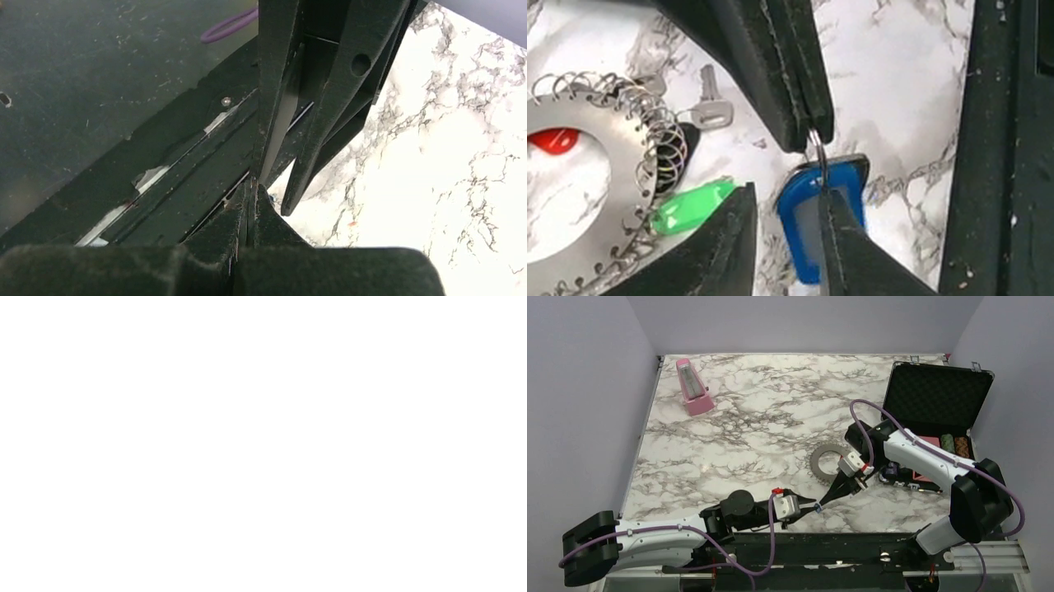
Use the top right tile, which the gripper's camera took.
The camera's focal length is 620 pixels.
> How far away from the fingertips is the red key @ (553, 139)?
27.2 cm.
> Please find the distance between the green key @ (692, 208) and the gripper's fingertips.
19.0 cm.
